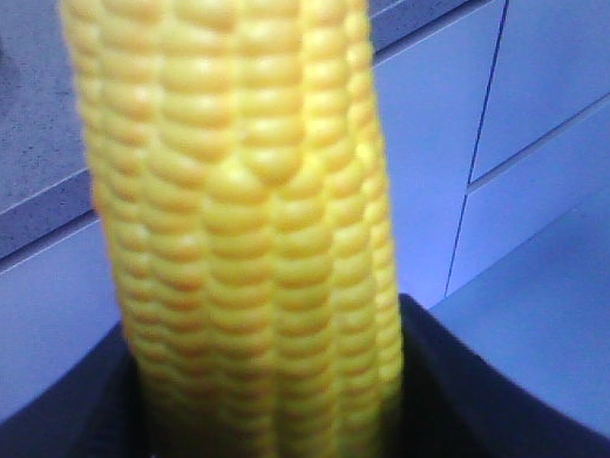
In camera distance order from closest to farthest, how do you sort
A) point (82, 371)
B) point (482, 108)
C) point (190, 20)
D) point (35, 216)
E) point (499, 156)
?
point (190, 20)
point (82, 371)
point (35, 216)
point (482, 108)
point (499, 156)

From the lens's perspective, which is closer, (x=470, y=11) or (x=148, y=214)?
(x=148, y=214)

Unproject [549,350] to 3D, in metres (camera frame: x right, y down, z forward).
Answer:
(0.457, 0.226, 1.144)

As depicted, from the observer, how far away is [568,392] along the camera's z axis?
3.595 feet

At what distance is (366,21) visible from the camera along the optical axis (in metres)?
0.080

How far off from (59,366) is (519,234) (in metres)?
0.854

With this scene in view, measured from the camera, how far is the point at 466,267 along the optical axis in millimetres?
1070

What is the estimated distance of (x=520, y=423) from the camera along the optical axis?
7.6 centimetres

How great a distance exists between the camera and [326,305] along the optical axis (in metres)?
0.081

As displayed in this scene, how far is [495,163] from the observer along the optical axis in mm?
860

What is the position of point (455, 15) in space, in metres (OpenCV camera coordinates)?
(0.150, -0.213, 0.582)

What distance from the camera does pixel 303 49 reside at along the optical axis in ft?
0.230

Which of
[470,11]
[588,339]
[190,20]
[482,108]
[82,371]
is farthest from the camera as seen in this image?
[588,339]

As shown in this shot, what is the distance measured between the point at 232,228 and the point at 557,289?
1259 millimetres

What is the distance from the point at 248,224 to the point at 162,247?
0.51 inches

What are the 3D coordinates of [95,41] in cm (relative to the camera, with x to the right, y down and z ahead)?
(-2.6, -2.3, 7.0)

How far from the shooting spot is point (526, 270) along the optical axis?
124.6 centimetres

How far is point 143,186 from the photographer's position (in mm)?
75

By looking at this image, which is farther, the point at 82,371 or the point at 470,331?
the point at 470,331

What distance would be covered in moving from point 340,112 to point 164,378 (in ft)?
0.154

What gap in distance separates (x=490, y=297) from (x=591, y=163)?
323 mm

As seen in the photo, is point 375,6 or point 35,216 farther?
point 375,6

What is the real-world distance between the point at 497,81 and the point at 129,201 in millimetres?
703
